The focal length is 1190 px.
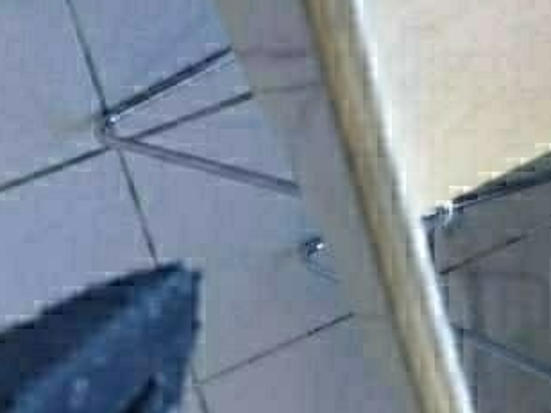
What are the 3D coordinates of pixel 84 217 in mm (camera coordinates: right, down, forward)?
(-168, 10, 1074)

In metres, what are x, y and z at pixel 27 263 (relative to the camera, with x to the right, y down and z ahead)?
(-0.219, 0.051, 1.075)

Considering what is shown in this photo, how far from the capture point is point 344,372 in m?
1.247

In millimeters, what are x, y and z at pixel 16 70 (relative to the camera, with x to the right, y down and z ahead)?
(-211, -111, 1000)

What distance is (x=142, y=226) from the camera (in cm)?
109.7

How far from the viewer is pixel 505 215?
4.026 ft

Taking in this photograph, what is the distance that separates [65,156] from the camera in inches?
41.15

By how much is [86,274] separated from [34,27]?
0.775 ft

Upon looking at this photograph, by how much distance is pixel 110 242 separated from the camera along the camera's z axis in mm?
1094

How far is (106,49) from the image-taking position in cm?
101.8

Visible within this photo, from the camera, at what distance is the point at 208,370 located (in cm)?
118.9

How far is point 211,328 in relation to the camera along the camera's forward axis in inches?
46.17

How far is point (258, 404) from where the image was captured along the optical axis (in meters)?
1.226
